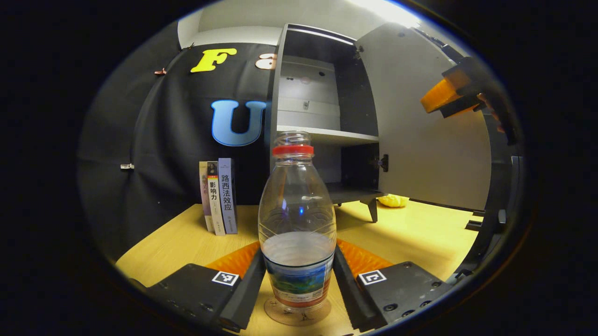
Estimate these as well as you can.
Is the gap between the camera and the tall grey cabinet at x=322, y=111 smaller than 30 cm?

no

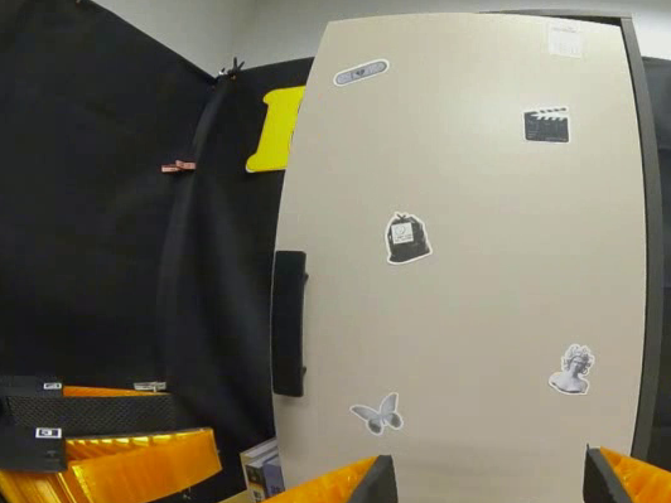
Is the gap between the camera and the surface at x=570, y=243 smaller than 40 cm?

yes

